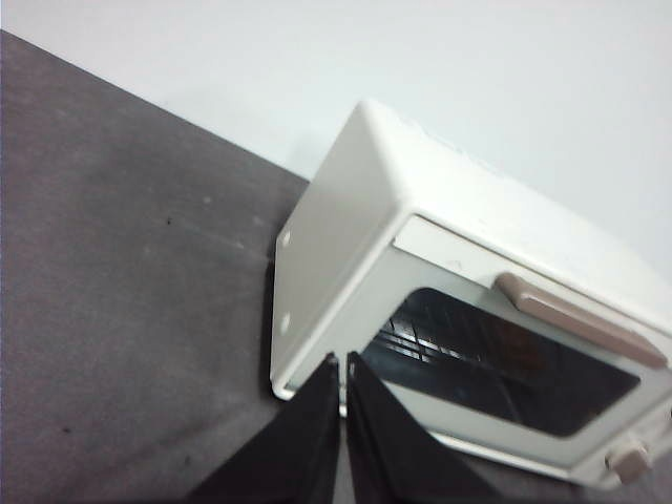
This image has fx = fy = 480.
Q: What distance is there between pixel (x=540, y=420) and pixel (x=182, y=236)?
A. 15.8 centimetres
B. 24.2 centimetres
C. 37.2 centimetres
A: C
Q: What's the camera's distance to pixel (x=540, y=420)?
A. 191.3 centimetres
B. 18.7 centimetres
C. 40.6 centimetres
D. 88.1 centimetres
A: C
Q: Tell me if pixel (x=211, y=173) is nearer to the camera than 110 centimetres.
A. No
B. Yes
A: B
